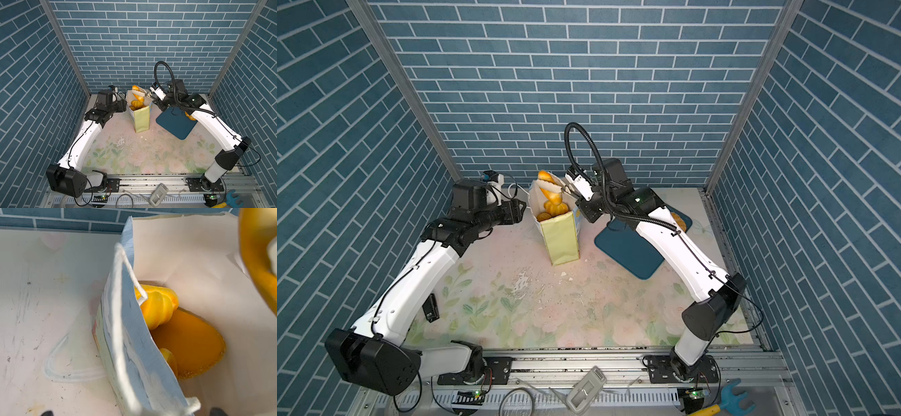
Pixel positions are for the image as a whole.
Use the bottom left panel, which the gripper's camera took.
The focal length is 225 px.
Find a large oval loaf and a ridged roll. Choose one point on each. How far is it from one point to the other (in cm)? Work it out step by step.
Large oval loaf: pixel (187, 347), depth ~ 29.3 cm
Ridged roll: pixel (157, 306), depth ~ 28.2 cm
Difference across the image ~ 6.6 cm
Depth difference = 29.3 - 28.2 = 1.1 cm
Total distance = sqrt(difference across the image**2 + depth difference**2) = sqrt(6.6**2 + 1.1**2) = 6.7 cm
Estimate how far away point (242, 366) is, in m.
0.26
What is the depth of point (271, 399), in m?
0.22
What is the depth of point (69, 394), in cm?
36.5
